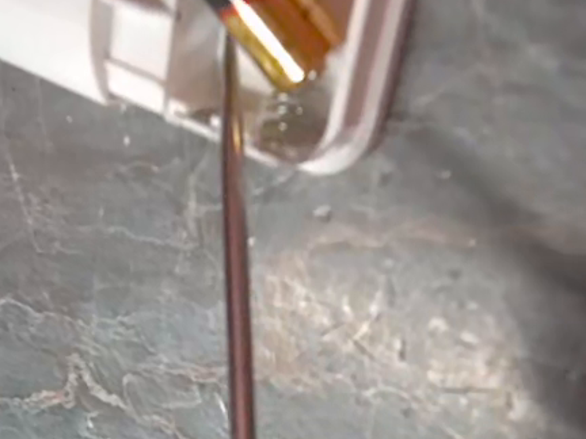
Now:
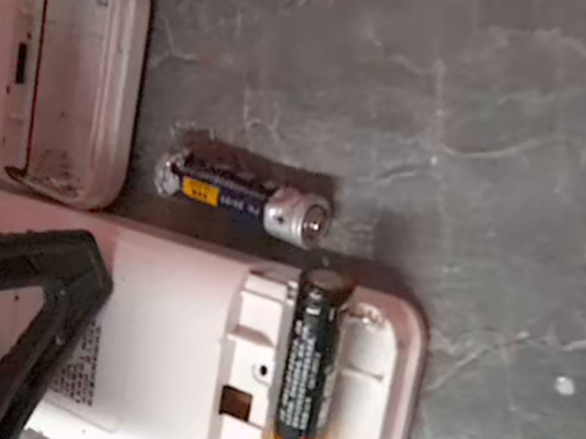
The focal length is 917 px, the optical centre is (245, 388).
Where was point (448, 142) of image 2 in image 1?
out of view
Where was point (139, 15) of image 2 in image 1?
out of view
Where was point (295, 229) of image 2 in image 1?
out of view
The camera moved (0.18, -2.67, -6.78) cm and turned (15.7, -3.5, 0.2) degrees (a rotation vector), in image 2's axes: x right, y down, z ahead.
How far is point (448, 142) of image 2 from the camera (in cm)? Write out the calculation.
Same point in image 1: out of view, so can't triangulate
Depth ≈ 16.5 cm
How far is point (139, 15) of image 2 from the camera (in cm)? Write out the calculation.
Same point in image 1: out of view, so can't triangulate
Depth ≈ 20.3 cm
